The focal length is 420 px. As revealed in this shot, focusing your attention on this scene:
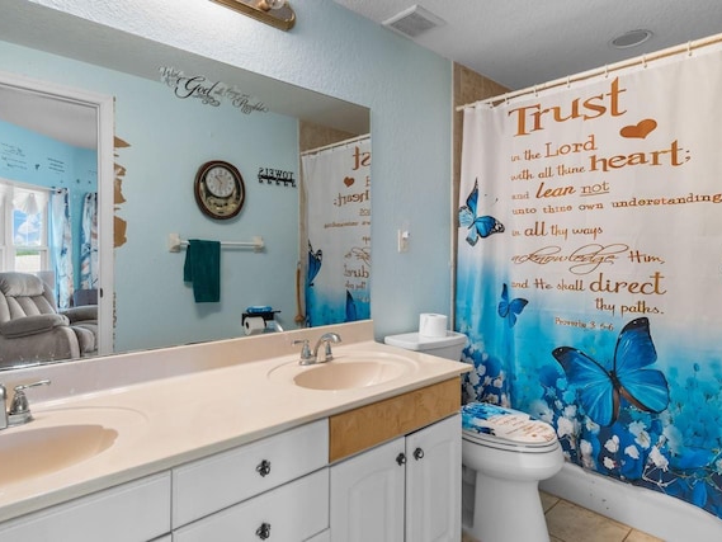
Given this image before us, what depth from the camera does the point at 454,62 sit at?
2.39m

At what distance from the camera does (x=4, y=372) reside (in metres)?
1.14

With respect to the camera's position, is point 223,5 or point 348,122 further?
point 348,122

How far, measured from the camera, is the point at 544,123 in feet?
6.83

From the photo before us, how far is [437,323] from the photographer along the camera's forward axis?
208cm

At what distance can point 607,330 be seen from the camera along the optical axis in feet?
6.19

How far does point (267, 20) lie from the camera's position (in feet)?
5.26

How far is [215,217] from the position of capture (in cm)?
153

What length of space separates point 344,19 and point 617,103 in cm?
126

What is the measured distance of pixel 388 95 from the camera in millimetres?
2077

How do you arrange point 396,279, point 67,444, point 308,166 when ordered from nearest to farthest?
1. point 67,444
2. point 308,166
3. point 396,279

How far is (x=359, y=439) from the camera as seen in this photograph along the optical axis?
125cm

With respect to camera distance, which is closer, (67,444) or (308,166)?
(67,444)

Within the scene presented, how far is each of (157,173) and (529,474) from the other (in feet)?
5.65

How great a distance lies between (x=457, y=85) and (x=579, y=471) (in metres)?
2.13

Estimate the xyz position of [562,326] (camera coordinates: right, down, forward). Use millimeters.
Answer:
(975, 269, 2021)

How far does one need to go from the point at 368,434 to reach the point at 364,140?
4.28 feet

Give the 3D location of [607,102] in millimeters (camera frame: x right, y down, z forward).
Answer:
(1107, -759, 1876)

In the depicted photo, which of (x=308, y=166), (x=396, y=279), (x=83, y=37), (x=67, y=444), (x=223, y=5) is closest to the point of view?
(x=67, y=444)

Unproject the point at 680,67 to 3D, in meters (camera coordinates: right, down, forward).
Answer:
(1.30, -0.83, 1.69)

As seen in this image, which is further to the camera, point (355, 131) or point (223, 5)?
point (355, 131)

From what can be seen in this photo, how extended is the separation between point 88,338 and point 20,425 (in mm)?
318

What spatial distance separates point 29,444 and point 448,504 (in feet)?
4.21
